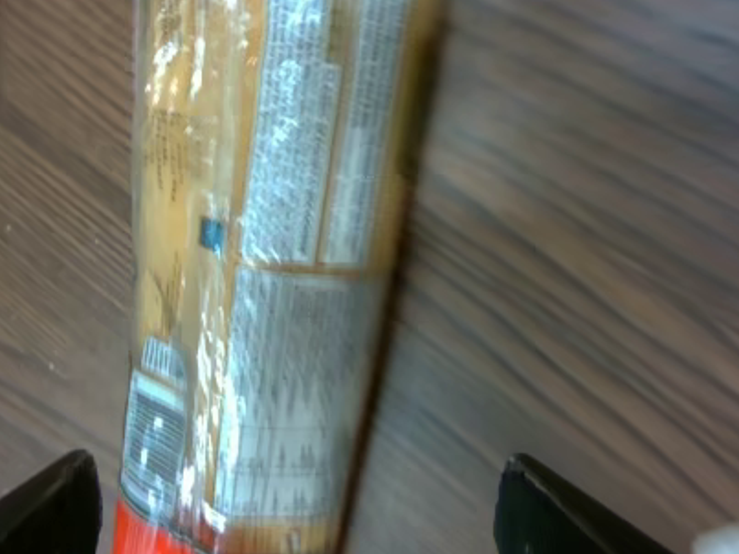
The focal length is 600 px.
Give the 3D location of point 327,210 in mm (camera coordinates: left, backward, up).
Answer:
(11, -148, 17)

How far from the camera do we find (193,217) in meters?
0.155

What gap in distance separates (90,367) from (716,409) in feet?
0.691

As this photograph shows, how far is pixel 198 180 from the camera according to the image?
0.497ft

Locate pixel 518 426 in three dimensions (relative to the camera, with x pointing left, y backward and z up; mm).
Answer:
(-44, -187, -45)

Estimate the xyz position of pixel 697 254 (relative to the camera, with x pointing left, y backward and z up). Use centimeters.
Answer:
(-8.2, -16.1, 0.6)

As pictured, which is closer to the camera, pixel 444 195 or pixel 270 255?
pixel 270 255

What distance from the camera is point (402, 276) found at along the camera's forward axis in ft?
0.596

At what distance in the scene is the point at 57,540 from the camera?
0.075 m

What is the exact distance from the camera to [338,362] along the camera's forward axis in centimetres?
16.7

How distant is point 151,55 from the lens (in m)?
0.150

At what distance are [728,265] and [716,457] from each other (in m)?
0.054

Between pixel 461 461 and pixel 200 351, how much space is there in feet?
0.298

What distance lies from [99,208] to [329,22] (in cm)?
11.7

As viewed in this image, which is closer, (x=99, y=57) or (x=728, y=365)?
(x=728, y=365)

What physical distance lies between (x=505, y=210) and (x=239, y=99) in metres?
0.078

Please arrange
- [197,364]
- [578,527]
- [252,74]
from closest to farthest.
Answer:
1. [578,527]
2. [252,74]
3. [197,364]

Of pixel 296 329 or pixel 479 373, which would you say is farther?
pixel 479 373

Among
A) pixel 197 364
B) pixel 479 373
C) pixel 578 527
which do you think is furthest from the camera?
pixel 479 373

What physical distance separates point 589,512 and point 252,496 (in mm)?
118

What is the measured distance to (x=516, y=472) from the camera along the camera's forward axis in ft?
0.299

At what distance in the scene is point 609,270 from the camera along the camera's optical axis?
0.167m

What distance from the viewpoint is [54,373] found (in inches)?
9.17
